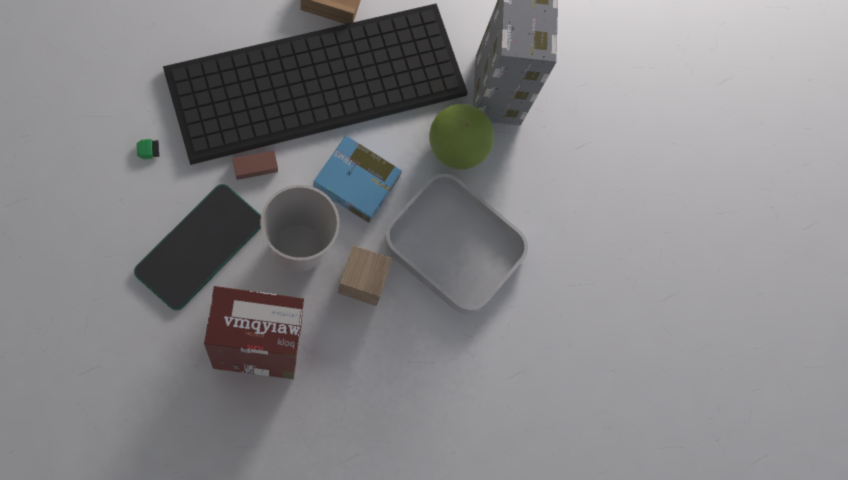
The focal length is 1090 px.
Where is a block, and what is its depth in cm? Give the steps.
Location: (364, 275)
Edge pixels: (356, 299), (372, 252)
Span in pixels = √((372 − 356)² + (299 − 252)²) = 50 px
True span ≈ 5.9 cm
Distance from the camera = focal length × true span / span in pixels = 1090 × 5.9 / 50 = 128.6 cm
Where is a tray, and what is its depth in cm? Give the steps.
Location: (455, 243)
Edge pixels: (408, 203), (502, 283)
Span in pixels = √((502 − 408)² + (283 − 203)²) = 123 px
True span ≈ 15.2 cm
Distance from the camera = focal length × true span / span in pixels = 1090 × 15.2 / 123 = 134.7 cm
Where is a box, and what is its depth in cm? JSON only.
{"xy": [515, 58], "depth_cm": 120.9}
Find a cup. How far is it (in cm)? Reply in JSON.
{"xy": [299, 226], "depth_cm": 131.5}
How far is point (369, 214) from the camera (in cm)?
130.7
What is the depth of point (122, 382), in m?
1.242
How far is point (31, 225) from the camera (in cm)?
127.8
